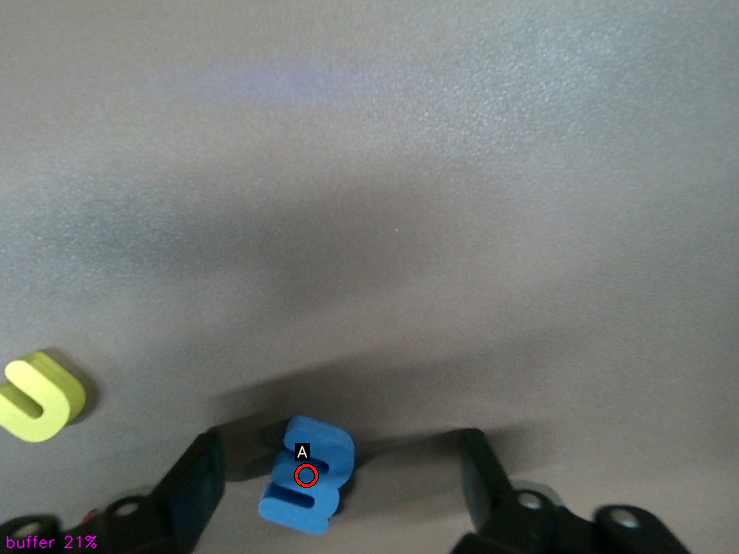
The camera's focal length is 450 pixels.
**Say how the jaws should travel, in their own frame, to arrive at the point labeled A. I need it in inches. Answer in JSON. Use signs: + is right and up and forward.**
{"right_in": -0.4, "up_in": 0.0, "forward_in": -0.8}

